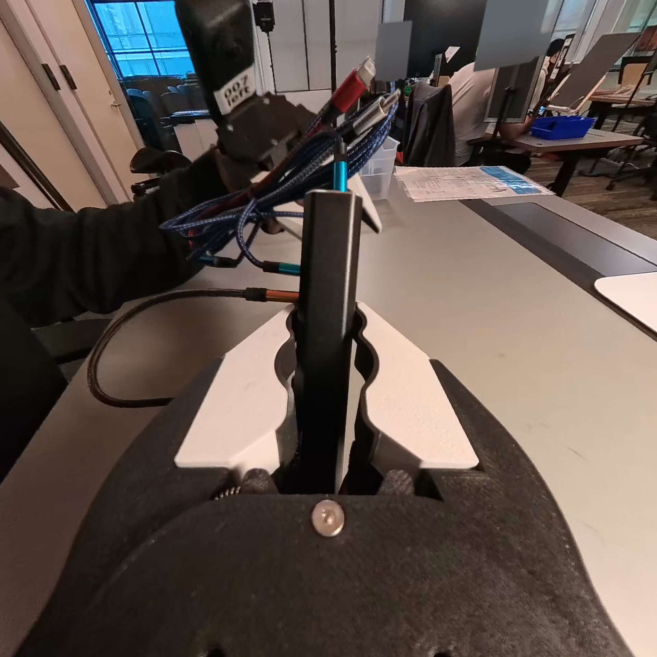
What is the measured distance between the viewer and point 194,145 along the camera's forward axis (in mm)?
3315

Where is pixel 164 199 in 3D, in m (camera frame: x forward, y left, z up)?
(0.309, 0.184, 0.145)

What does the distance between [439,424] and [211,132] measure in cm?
435.9

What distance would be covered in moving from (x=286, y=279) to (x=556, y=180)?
2.586 meters

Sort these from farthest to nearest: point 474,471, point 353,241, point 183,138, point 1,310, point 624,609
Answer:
point 183,138
point 1,310
point 624,609
point 353,241
point 474,471

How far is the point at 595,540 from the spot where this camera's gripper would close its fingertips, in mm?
209

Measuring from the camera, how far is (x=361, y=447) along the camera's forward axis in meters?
0.078

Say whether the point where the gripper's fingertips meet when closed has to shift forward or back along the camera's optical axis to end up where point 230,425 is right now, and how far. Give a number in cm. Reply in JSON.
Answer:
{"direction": "back", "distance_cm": 8.2}

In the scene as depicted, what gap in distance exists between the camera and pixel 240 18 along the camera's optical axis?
0.171 meters

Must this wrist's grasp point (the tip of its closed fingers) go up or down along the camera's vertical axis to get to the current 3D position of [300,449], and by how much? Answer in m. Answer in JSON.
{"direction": "down", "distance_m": 0.068}

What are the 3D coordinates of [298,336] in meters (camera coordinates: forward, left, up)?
(0.120, 0.013, -0.004)

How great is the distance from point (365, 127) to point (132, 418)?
0.268m

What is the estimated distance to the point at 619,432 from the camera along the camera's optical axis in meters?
0.206

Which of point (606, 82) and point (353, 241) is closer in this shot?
point (353, 241)

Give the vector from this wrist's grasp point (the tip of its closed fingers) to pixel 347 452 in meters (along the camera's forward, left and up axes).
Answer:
(0.054, -0.016, -0.107)

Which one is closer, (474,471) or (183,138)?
(474,471)

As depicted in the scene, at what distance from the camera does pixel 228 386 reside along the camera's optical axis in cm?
8.3

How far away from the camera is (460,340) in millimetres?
281

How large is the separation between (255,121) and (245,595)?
0.300m

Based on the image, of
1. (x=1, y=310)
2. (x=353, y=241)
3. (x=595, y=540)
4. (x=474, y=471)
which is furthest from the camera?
(x=1, y=310)

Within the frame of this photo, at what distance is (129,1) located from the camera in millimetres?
3596

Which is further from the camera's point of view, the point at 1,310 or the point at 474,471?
the point at 1,310

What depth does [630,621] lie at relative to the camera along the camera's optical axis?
0.137 meters

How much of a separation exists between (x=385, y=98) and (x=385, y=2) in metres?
7.214

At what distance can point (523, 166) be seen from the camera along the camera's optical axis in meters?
2.094

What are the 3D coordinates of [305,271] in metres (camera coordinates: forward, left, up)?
(0.113, 0.010, 0.024)

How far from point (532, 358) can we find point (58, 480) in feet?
1.312
